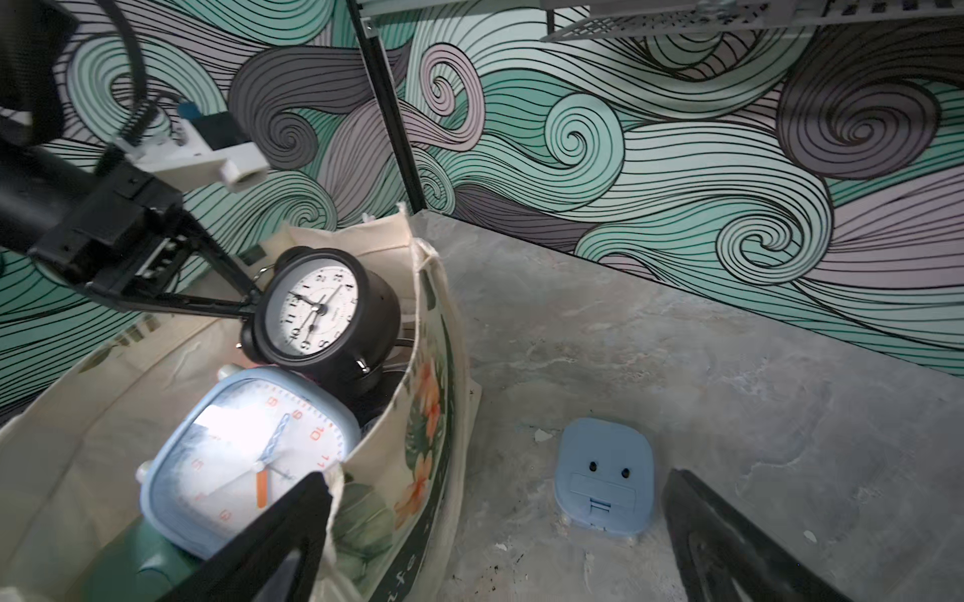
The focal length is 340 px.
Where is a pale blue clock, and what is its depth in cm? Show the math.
Location: (605, 473)
Edge pixels: (556, 470), (654, 482)
Size in pixels = sqrt((654 - 556)^2 + (482 - 470)^2) = 99 px
Physical size: about 9.0 cm
Depth = focal length * physical size / size in pixels = 340 * 9.0 / 99 = 30.9 cm
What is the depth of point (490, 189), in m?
0.712
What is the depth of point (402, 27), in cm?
64.2
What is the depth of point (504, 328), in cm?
53.1
